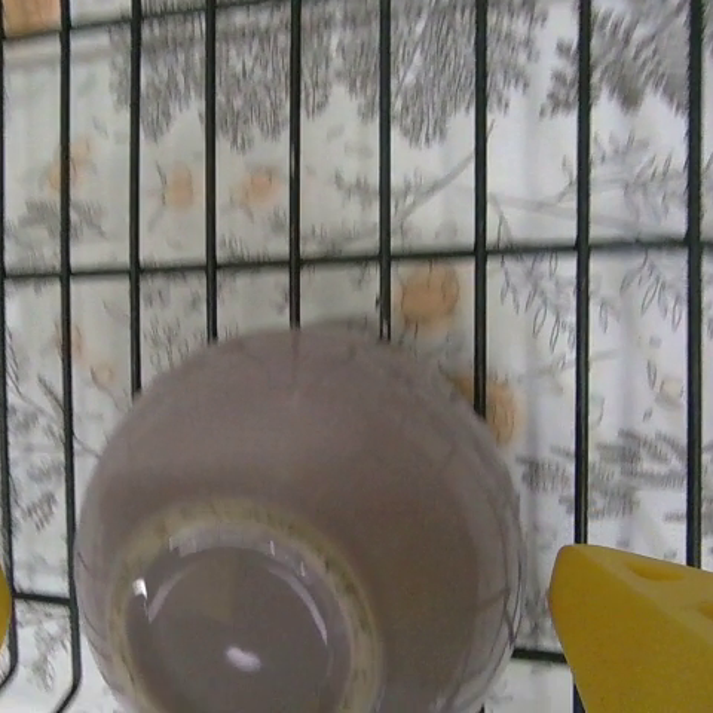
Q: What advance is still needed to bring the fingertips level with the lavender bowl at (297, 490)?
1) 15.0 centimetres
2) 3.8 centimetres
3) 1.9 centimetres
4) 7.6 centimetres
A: 3) 1.9 centimetres
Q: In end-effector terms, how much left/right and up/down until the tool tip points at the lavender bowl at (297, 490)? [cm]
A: 0.4 centimetres right, 0.2 centimetres up
